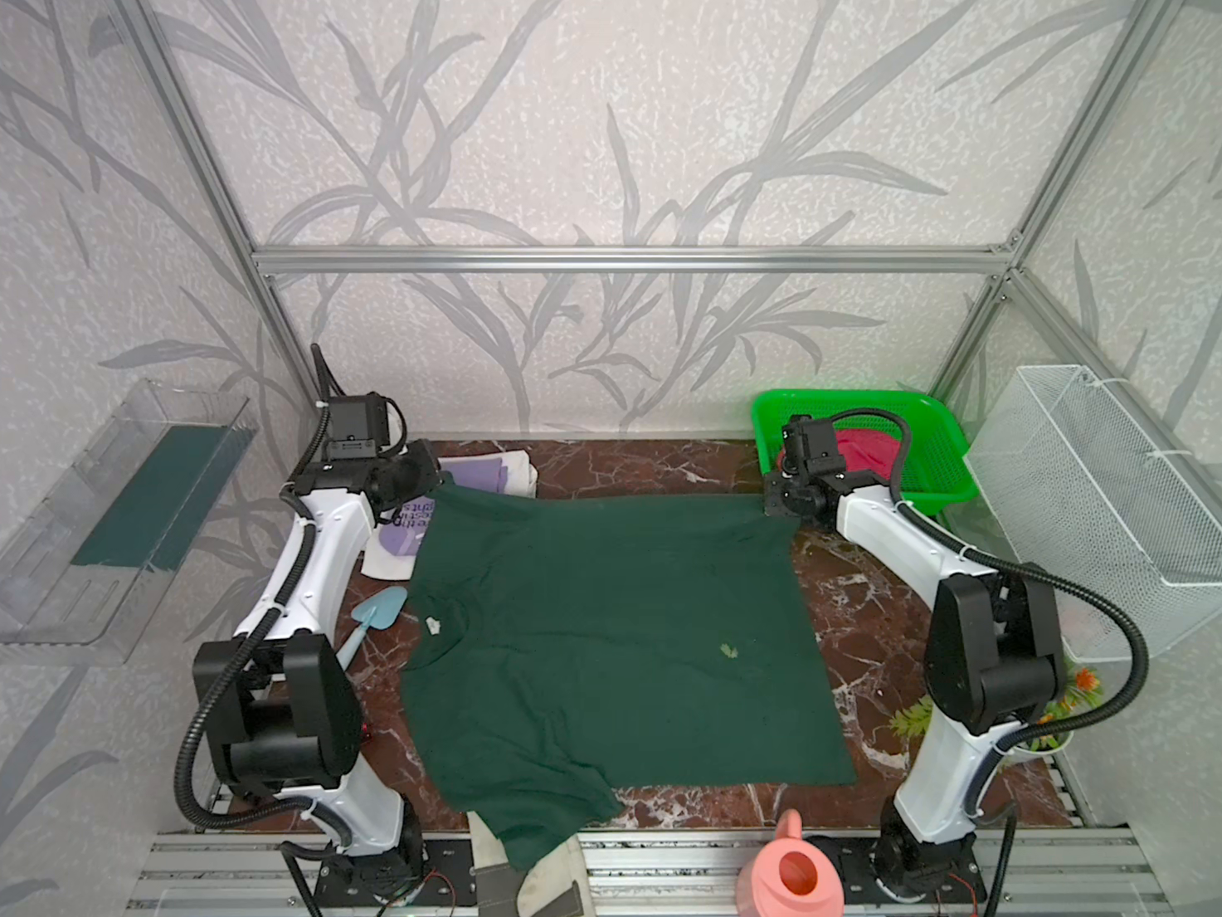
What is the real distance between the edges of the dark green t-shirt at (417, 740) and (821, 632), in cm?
63.0
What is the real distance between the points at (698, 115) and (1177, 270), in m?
0.62
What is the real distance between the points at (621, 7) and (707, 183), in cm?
25.1
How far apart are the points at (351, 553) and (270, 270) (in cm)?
63.4
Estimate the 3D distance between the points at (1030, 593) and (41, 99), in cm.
106.5
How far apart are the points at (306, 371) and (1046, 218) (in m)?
1.24
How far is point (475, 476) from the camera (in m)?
1.11
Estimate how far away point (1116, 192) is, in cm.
81.4
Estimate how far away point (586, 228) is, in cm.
95.9
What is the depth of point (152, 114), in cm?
78.1
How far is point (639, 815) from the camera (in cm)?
79.7
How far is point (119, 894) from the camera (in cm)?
73.0
